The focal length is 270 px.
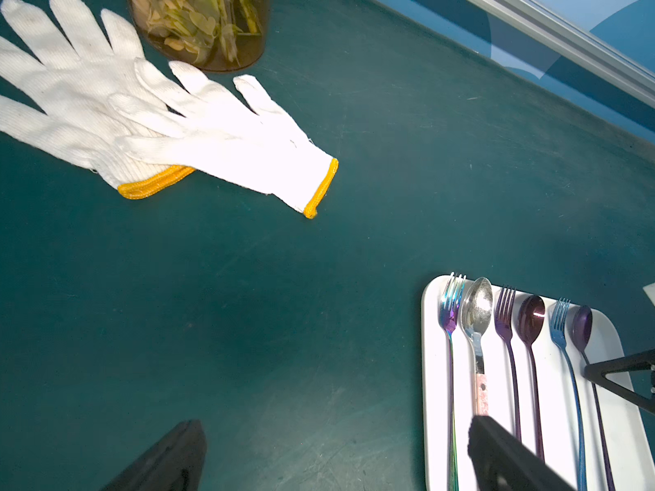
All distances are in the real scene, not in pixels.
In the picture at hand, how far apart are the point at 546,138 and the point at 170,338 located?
591mm

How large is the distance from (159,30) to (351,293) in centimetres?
31.6

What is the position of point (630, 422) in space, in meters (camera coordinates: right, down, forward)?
(0.366, 0.200, 0.307)

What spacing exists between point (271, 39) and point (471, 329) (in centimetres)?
39.1

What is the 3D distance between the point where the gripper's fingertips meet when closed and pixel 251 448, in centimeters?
15.7

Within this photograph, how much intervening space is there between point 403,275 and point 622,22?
638mm

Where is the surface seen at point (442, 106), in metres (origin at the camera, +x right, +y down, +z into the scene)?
(0.168, -0.187, 0.398)

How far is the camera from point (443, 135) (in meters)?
0.380

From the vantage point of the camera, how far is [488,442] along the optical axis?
7.5cm

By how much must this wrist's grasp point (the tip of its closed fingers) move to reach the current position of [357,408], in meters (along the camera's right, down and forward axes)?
(0.022, 0.080, 0.141)

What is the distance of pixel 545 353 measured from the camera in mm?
305

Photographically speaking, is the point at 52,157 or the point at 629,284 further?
the point at 629,284

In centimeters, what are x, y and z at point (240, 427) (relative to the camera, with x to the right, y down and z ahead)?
(-6.6, 13.1, 20.9)

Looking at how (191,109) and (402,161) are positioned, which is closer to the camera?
(191,109)

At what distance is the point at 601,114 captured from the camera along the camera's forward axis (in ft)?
1.925

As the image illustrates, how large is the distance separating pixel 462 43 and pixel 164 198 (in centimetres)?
56.2

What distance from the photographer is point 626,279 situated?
1.292ft

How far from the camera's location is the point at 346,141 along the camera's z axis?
0.328 metres

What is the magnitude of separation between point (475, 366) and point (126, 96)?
409 millimetres

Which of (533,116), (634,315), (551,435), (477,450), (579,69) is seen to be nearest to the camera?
(477,450)

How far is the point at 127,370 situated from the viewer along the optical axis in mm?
203

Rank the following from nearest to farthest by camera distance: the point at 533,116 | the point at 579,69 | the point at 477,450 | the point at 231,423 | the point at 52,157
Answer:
1. the point at 477,450
2. the point at 231,423
3. the point at 52,157
4. the point at 533,116
5. the point at 579,69

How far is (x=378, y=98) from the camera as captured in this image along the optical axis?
36.6 centimetres

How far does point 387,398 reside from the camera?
0.801 ft

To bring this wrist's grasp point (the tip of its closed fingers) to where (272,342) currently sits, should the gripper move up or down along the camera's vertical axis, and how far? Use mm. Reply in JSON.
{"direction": "down", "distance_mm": 24}

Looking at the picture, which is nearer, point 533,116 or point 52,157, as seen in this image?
point 52,157

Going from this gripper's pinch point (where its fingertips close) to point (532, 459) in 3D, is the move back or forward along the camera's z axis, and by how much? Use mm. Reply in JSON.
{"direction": "back", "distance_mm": 28}
